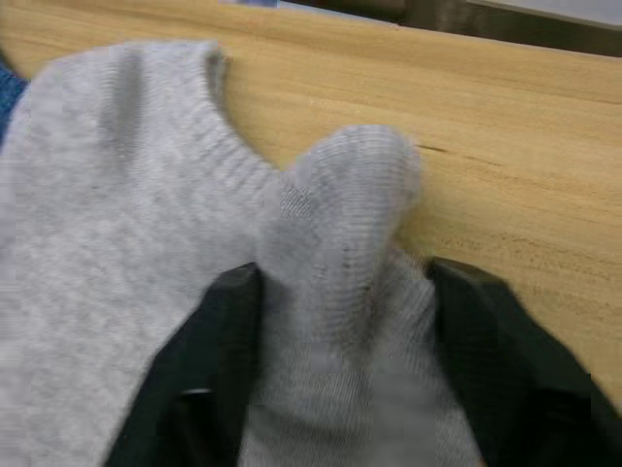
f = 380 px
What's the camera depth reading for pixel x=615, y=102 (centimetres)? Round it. Roughly 12 cm from the viewpoint.
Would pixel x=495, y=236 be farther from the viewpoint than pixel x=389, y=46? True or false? false
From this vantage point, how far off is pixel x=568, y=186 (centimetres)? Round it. I'd estimate 11 cm.
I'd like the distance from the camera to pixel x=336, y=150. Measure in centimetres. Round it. The depth is 9 cm.
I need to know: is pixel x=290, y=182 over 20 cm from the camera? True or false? false
